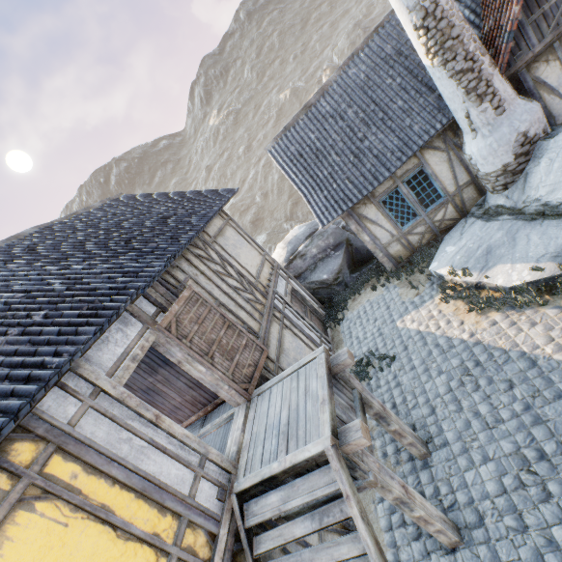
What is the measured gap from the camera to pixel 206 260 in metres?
7.90

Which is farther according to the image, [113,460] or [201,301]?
[201,301]

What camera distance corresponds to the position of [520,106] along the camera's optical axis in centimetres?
756

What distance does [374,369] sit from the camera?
845cm

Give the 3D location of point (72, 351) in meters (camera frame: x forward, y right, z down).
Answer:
(3.31, -2.28, 0.78)

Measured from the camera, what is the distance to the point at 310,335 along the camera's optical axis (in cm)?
974

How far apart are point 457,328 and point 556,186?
3.79 metres

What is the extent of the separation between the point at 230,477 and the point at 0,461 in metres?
2.81

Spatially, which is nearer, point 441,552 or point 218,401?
point 441,552

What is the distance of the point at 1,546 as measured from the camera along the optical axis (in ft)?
8.19

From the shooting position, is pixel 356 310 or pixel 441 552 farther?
pixel 356 310

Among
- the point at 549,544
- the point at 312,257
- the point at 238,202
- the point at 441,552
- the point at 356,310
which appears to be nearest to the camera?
the point at 549,544

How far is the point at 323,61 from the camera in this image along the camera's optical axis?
61195 millimetres

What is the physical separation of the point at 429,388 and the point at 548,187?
5345 millimetres

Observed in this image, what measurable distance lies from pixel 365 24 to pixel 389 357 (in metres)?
65.3

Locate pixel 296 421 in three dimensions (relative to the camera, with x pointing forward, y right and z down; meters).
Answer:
(4.39, 0.23, 2.02)

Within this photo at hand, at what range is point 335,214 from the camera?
32.3 ft

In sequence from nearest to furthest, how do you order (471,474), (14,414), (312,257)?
(14,414), (471,474), (312,257)

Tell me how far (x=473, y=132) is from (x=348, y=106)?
3.78 metres

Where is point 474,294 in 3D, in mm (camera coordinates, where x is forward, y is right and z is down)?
(7649, 4722, 325)

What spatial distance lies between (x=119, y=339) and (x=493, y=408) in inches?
257

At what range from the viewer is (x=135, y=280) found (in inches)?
190

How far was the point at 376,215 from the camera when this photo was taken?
10216 mm
